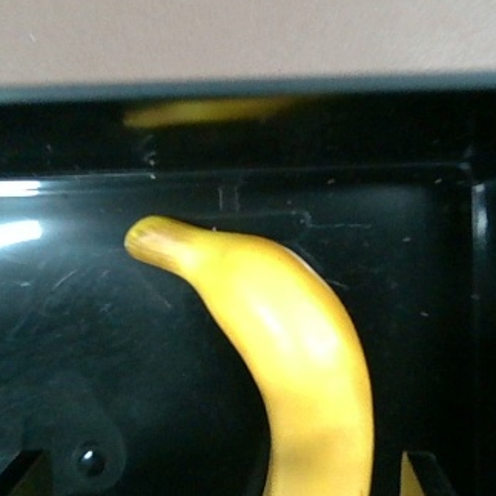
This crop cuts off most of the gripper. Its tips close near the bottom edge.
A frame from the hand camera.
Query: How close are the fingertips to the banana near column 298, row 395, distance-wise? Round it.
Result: 4 centimetres
